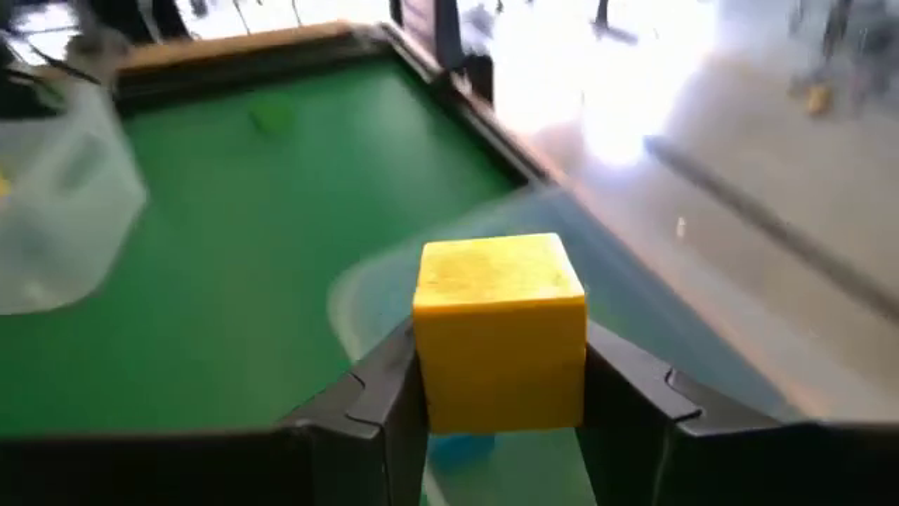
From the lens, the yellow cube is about eighty-two millimetres away.
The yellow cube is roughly thirty-one millimetres across.
